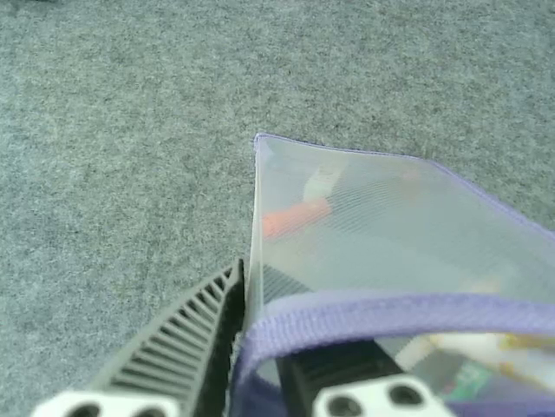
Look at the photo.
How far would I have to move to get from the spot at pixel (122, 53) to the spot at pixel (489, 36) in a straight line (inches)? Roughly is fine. It comes to 12 in.
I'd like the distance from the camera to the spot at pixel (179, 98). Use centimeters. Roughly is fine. Maybe 30 cm.
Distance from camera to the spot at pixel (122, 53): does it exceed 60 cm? No.
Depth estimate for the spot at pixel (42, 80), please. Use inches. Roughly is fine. The camera is 12 in from the spot at pixel (42, 80).
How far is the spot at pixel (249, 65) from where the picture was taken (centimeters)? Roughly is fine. Roughly 31 cm.
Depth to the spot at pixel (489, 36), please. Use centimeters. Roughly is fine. The spot at pixel (489, 36) sits about 34 cm away.
